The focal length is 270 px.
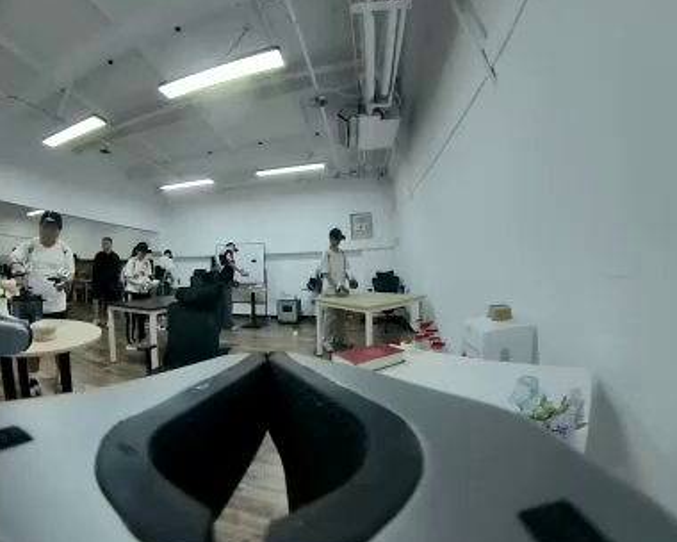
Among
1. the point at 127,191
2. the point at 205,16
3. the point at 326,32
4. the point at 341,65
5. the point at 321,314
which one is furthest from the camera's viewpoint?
the point at 127,191

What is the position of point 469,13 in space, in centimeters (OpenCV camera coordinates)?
(93.6, -150.7, 121.9)

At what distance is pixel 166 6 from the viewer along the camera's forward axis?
146.3 centimetres

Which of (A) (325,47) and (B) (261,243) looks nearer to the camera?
(A) (325,47)

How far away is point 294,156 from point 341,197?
147.7cm

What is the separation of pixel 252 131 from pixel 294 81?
144.9 centimetres

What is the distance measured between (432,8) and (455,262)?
86.46 inches

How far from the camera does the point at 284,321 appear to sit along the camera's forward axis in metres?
5.803

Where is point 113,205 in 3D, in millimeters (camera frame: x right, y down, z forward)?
(-5085, -1336, 4647)

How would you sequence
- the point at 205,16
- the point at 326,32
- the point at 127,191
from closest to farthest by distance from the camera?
the point at 205,16
the point at 326,32
the point at 127,191

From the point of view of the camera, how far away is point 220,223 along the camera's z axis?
6.139 m

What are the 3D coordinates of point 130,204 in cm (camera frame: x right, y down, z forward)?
(-499.9, -149.8, 515.8)

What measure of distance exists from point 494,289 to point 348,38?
2.930m

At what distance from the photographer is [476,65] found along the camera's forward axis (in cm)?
136.9

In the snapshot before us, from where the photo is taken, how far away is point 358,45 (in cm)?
238.5

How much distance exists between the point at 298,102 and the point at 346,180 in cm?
271.0

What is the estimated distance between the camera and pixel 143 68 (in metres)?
2.162

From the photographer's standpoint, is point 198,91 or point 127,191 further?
point 127,191

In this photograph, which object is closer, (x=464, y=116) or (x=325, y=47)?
(x=464, y=116)

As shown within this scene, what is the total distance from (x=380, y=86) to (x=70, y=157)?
5.763m

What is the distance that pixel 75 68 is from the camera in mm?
1710

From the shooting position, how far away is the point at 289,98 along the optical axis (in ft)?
10.866

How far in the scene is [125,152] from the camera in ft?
13.282
